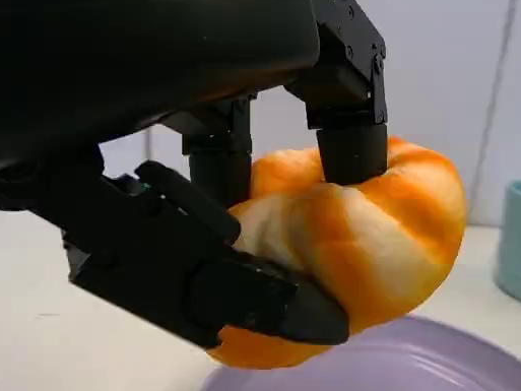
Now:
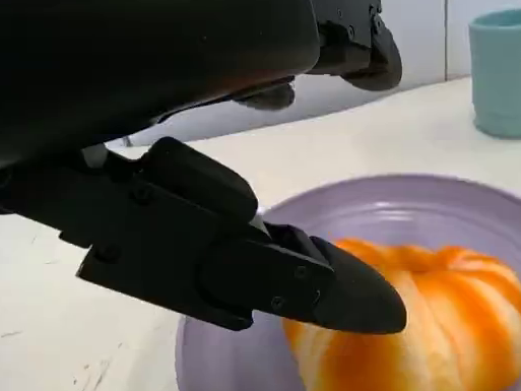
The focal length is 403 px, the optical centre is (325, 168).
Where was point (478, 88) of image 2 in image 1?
[508, 249]
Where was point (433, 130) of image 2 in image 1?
[452, 275]
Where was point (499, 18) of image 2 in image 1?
out of view
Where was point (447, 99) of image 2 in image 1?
[468, 246]
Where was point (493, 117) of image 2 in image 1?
[516, 279]
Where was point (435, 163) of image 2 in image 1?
[452, 310]
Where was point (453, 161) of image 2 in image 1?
[470, 314]
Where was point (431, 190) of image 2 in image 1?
[451, 342]
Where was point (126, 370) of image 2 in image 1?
out of view
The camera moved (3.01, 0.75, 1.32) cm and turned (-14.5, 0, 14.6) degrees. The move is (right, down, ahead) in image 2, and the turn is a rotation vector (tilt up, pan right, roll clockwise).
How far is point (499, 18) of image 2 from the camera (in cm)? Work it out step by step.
Match in image 1: out of view, so can't triangulate
Depth by eye ≈ 34.4 cm
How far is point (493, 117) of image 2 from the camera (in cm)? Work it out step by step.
Match in image 1: (516, 279)
Lens distortion: small
Corrected for the turn = (516, 279) rotated by (14.5, 0, -14.6) degrees = (521, 125)
Shift in x = 521 - 493 = 28 px
Pixels from centre = 521 - 325 = 196 px
Depth = (focal length × move right - pixels from centre × move ahead) / shift = (403 × 3.01 - 196 × 1.32) / 28 = (1213.03 - 258.72) / 28 = 954.31 / 28 = 34.1 cm
